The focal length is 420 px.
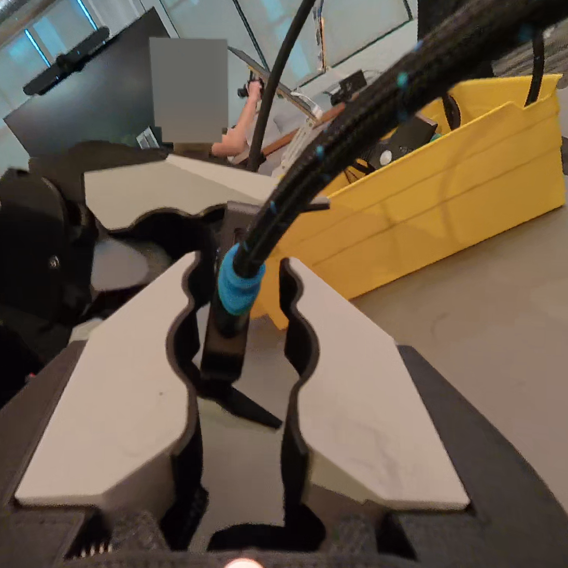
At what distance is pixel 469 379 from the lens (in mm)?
258

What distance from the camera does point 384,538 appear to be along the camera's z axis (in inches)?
2.53

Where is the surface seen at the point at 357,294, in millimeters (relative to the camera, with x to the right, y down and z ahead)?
(66, 11, 395)

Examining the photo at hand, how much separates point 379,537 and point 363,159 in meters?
0.449

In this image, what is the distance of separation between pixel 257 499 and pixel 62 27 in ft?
18.599

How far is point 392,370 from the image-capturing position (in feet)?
0.291

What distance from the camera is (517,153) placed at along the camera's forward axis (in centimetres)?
34.1

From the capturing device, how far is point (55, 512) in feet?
0.186

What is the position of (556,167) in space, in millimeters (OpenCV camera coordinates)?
(211, -89, 355)

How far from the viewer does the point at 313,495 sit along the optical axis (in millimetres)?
72

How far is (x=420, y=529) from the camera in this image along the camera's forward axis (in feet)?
0.198

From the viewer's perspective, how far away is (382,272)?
1.256 feet

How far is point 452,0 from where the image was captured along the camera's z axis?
4.807ft

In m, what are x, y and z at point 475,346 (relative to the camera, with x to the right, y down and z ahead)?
(0.120, 0.042, 0.279)
